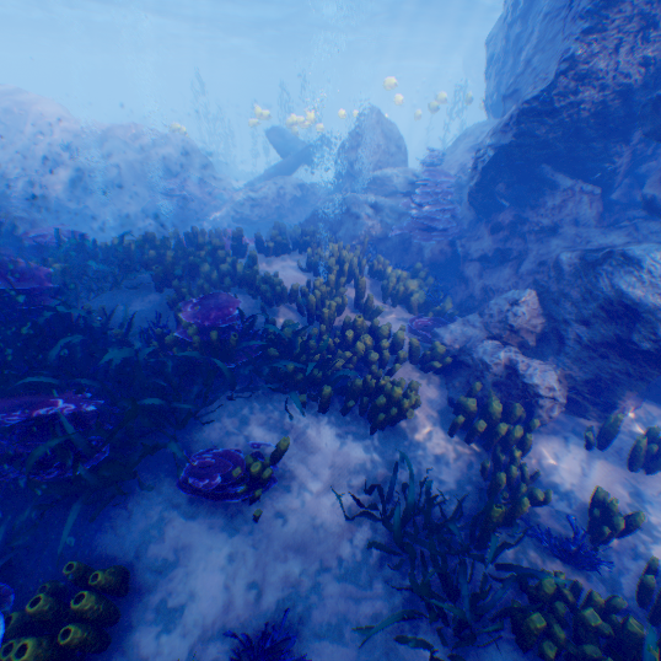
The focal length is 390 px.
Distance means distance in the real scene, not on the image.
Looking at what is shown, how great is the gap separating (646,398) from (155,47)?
63.9m

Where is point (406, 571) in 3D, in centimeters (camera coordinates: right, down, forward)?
(87, 275, 436)

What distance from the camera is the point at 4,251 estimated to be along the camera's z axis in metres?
7.16

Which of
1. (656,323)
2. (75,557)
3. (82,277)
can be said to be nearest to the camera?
(75,557)

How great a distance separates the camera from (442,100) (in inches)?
848

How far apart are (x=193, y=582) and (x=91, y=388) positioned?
2665 mm

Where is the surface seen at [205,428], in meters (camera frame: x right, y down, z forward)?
(-1.64, 1.31, 5.22)

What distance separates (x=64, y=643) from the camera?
3.03m

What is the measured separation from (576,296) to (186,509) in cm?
627

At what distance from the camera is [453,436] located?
6007 millimetres

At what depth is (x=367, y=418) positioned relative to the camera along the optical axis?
5.94m

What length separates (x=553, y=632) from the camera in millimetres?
3620

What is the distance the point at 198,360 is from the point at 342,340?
8.09 ft

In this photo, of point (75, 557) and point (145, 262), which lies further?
point (145, 262)

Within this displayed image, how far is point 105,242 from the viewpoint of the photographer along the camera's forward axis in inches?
321

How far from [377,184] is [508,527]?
10.9 meters

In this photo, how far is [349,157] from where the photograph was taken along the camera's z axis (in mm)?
15038

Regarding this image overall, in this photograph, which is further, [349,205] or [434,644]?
[349,205]

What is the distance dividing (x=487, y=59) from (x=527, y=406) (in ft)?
45.8

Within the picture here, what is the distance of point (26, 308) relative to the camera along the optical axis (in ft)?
19.2

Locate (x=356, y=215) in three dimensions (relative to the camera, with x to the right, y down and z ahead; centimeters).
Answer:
(74, -308, 1073)

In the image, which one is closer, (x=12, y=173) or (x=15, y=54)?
(x=12, y=173)

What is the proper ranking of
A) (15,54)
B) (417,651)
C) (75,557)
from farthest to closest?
1. (15,54)
2. (75,557)
3. (417,651)
